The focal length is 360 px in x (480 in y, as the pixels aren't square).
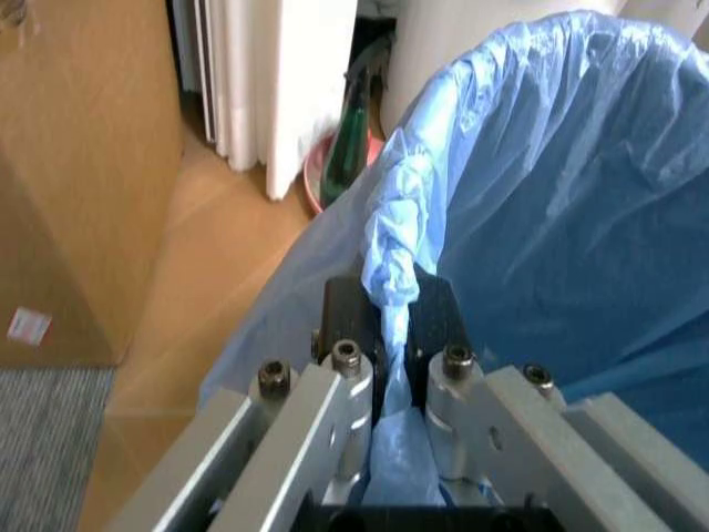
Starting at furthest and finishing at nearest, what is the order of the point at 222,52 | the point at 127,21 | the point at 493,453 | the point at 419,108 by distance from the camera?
the point at 222,52 > the point at 127,21 > the point at 419,108 > the point at 493,453

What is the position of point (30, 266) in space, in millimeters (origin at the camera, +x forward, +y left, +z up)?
(317, 285, 3)

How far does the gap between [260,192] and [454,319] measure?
0.569 m

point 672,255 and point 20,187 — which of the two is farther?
point 20,187

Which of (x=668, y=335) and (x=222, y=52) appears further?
(x=222, y=52)

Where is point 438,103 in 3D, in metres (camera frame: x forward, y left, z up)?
(0.133, -0.033, 0.047)

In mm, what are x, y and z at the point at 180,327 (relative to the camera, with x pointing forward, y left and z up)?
(485, 231, -58)

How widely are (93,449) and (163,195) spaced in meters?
0.267

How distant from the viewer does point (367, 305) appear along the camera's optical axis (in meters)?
0.108

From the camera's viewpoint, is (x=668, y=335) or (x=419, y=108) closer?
(x=419, y=108)

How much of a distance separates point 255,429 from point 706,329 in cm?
24.0

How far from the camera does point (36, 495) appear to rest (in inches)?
14.64

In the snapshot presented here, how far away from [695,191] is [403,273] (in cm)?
17.3

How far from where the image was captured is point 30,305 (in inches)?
13.75

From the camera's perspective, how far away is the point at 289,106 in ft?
1.766

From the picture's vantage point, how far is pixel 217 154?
647mm

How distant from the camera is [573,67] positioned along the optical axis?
154mm

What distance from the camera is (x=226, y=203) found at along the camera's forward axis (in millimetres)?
601

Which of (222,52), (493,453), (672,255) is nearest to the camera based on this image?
(493,453)

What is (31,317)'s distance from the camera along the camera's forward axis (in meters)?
0.361

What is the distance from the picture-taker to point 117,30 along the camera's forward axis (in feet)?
1.214

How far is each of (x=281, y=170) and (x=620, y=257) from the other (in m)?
0.483

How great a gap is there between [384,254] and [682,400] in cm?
21.0
